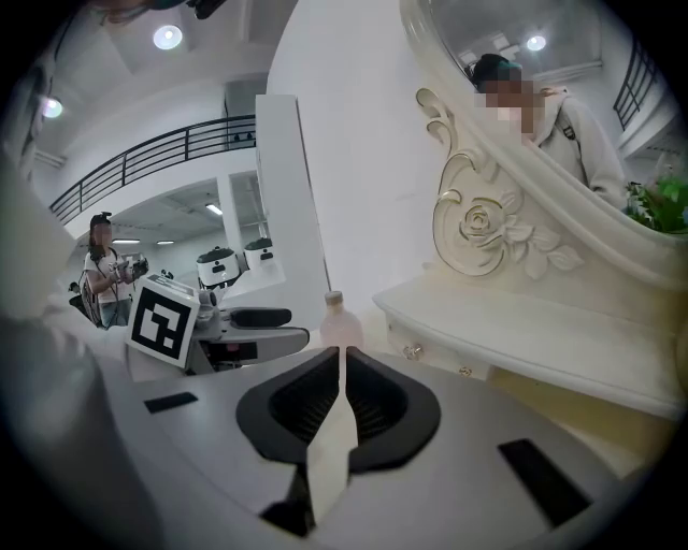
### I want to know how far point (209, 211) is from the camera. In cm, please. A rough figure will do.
Point (209, 211) sits about 337 centimeters away.

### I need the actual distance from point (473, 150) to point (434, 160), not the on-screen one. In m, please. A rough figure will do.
Approximately 0.09 meters.

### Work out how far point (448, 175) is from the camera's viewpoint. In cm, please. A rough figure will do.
About 20 centimeters from the camera.

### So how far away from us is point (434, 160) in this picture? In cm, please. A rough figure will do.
About 23 centimeters from the camera.

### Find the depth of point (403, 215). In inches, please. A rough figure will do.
I'd say 13 inches.

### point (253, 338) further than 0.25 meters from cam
no

